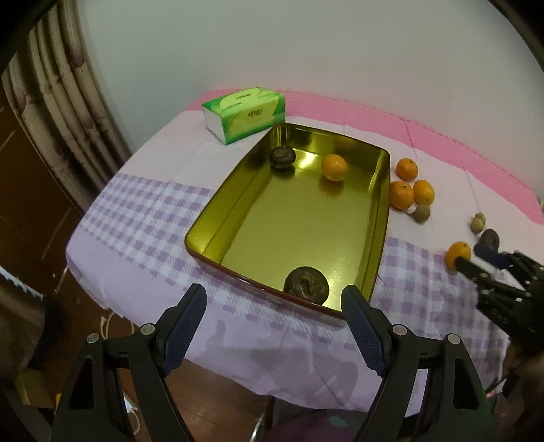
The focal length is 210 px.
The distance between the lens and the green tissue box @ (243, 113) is 31.4 cm.
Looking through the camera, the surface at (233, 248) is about 23.3 cm away.
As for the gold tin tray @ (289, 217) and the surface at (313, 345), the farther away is the gold tin tray @ (289, 217).
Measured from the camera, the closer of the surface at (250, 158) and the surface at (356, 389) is the surface at (356, 389).
